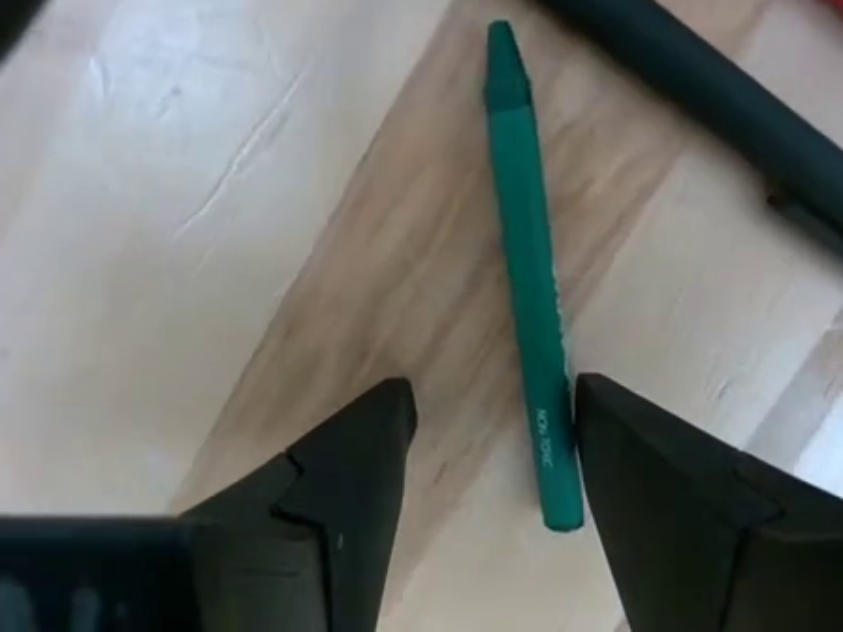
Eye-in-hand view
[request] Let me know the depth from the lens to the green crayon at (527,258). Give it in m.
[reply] 0.09 metres
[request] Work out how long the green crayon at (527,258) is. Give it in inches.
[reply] 3 inches
